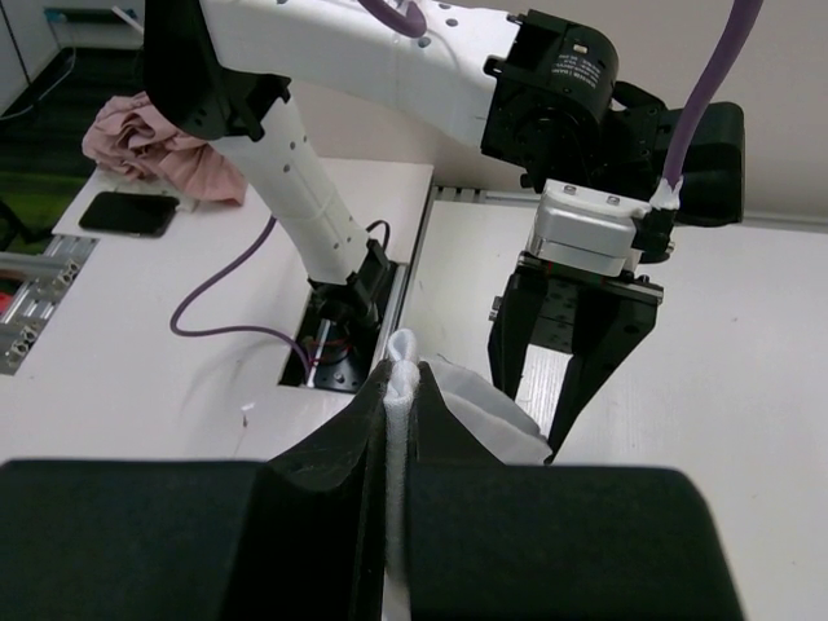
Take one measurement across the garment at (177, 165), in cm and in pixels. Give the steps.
True size ≈ 27.1 cm
Endpoints: (98, 113), (236, 205)
Size in pixels = √((236 − 98)² + (205 − 113)²) = 166 px
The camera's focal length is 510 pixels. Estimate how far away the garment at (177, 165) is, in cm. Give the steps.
Depth = focal length × true size / size in pixels = 510 × 27.1 / 166 = 83.3 cm
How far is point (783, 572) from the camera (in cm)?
49.3
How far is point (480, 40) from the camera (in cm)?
27.9
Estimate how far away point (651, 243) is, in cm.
22.9
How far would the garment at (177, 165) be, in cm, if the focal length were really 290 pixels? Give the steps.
Depth = focal length × true size / size in pixels = 290 × 27.1 / 166 = 47.3 cm
